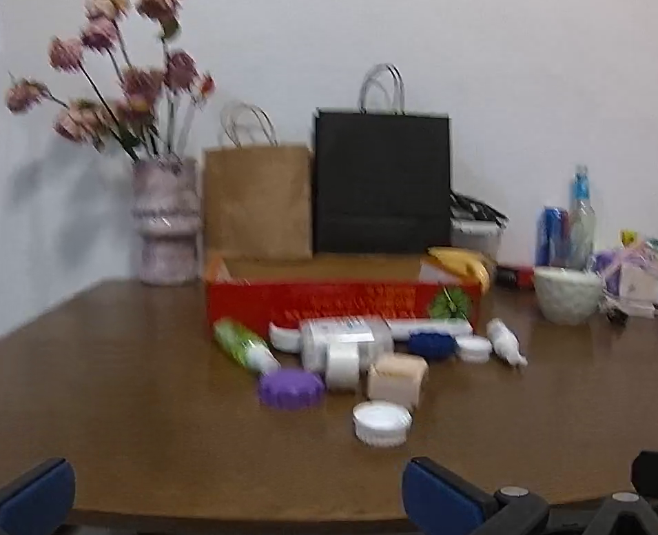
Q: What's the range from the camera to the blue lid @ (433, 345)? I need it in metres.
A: roughly 0.524 m
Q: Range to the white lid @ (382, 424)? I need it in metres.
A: roughly 0.342 m
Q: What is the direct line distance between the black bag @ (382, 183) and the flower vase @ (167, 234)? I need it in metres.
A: roughly 0.398 m
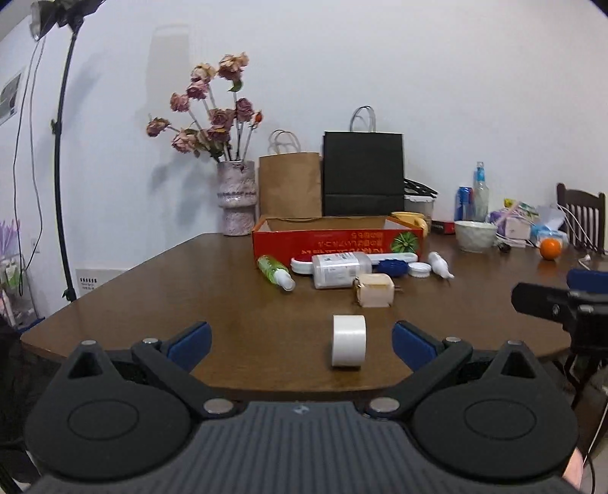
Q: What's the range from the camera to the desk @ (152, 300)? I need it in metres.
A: roughly 0.370 m
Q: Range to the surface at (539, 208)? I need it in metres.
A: roughly 0.737 m
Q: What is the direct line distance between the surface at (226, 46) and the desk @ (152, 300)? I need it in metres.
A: roughly 0.966 m
